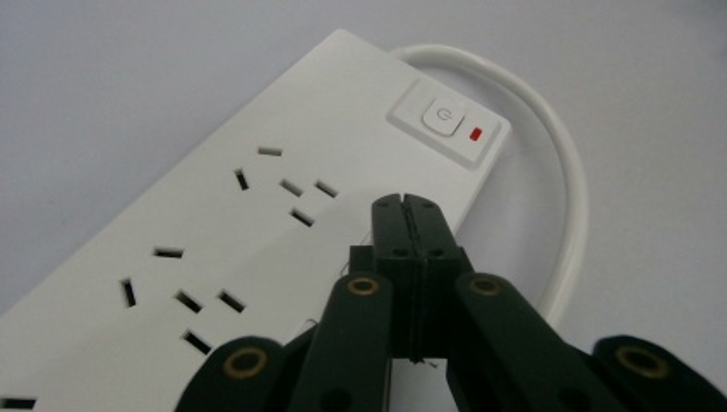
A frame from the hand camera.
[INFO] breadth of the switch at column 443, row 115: 12 mm.
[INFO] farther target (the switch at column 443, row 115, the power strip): The switch.
